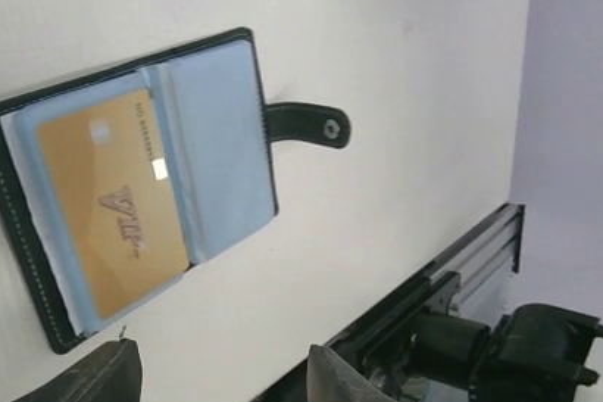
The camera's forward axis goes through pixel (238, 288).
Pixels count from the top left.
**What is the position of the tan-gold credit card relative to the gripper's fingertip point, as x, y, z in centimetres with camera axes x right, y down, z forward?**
(-4.9, -7.1, 7.9)

